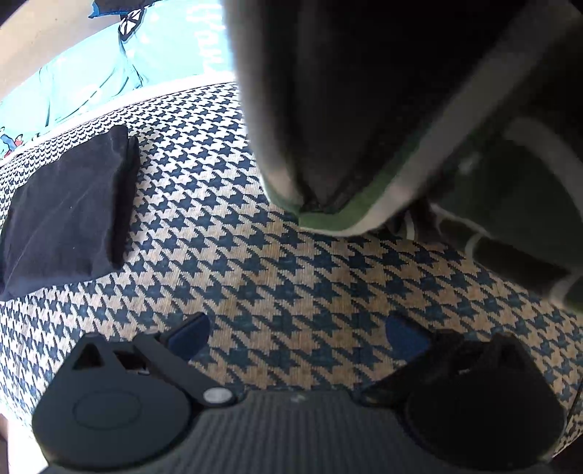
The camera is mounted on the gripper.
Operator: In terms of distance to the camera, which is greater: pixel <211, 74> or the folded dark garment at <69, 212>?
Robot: Pixel <211, 74>.
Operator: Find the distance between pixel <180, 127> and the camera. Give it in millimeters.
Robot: Roughly 327mm.
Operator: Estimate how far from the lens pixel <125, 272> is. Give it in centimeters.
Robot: Roughly 20.7cm.
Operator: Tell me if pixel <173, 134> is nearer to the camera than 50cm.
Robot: Yes.
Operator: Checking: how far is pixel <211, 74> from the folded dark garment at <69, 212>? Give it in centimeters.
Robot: Roughly 36.7cm.
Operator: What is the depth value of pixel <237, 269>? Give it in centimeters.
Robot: Roughly 20.2cm.
